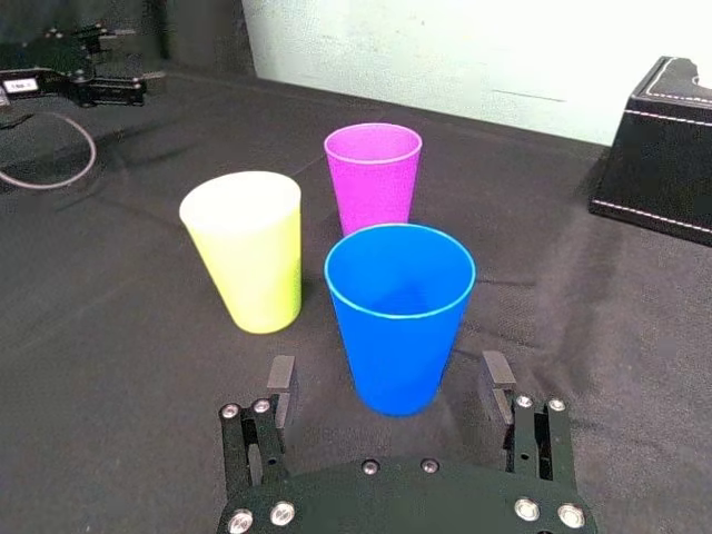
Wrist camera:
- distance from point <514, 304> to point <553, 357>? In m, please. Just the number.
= 0.045
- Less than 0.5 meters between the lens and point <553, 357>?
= yes
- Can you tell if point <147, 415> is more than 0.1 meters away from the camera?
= yes
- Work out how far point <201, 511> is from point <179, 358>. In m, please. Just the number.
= 0.093
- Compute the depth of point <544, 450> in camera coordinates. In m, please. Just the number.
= 0.145
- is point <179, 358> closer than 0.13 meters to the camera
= no
